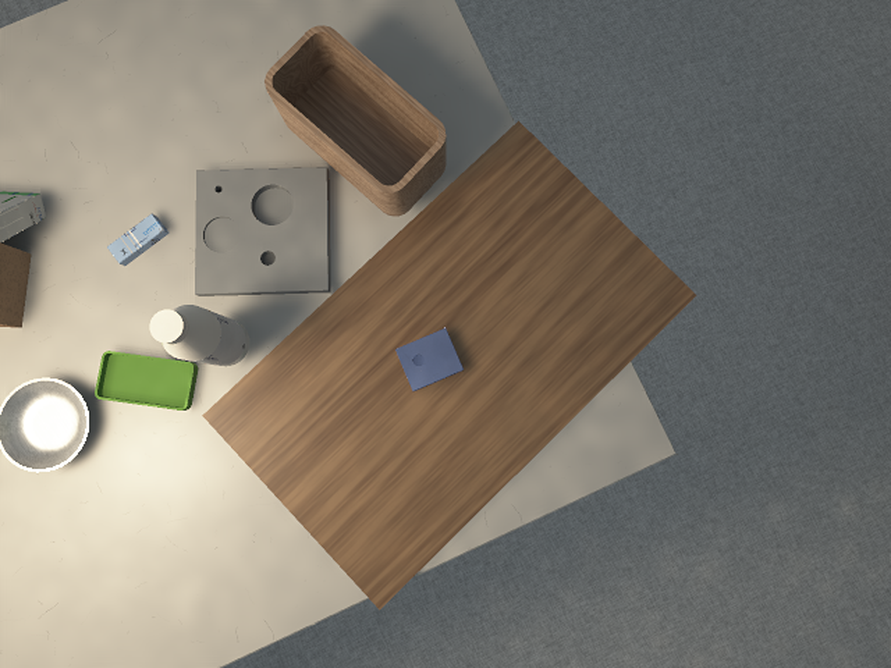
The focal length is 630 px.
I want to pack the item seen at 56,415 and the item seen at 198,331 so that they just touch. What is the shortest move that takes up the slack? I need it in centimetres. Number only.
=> 13
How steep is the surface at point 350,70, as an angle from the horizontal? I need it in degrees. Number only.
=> 89
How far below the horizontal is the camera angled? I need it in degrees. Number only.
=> 84
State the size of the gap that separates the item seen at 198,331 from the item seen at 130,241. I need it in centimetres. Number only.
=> 12
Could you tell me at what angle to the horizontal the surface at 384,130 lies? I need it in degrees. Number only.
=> 0
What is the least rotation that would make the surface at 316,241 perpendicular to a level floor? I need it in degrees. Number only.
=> 90
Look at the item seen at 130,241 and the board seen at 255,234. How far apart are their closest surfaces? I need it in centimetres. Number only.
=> 4
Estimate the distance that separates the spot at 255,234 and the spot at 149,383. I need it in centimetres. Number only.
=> 21
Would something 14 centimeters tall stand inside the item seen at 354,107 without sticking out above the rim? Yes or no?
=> No.
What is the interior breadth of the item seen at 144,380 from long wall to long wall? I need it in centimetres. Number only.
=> 5
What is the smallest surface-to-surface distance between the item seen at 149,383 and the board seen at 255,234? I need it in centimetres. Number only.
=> 8
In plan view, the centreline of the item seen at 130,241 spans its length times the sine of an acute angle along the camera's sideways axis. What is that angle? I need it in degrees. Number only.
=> 51
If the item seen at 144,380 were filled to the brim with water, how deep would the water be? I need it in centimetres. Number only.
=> 1
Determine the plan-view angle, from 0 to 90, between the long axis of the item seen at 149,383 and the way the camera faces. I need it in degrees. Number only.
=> 82
